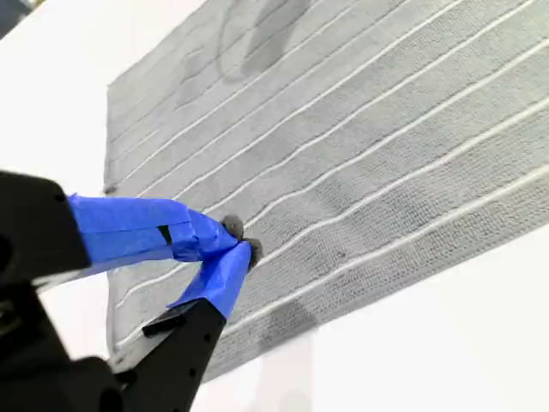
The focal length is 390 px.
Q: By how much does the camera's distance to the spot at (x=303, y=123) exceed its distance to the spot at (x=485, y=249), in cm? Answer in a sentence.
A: The depth gap between the spot at (x=485, y=249) and the farther spot at (x=303, y=123) is 6.3 cm.
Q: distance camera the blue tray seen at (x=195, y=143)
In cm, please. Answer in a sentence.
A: I'd need a view that shows the blue tray, and this one doesn't.
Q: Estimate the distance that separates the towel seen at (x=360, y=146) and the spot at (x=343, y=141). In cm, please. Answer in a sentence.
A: The distance of the towel seen at (x=360, y=146) from the spot at (x=343, y=141) is about 1.0 cm.
